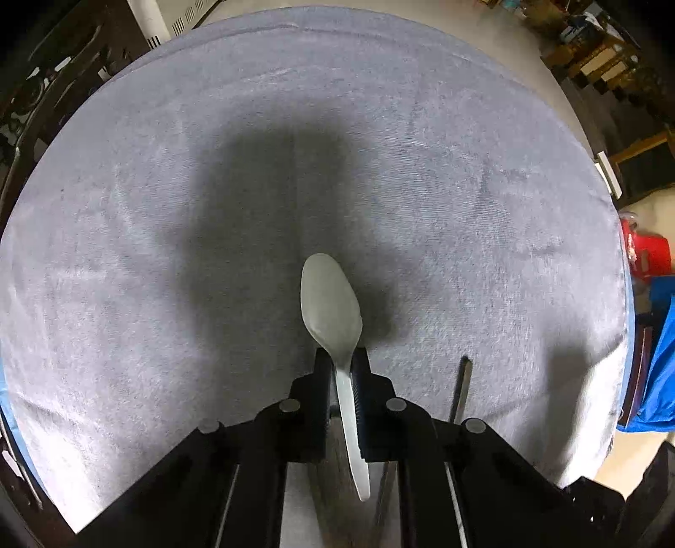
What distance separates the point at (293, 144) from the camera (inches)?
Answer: 6.2
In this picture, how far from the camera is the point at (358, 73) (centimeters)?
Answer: 16.8
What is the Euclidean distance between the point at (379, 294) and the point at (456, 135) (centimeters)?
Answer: 15.6
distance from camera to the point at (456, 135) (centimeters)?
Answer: 17.3
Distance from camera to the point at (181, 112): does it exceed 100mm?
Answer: yes
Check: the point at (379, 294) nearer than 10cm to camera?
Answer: no
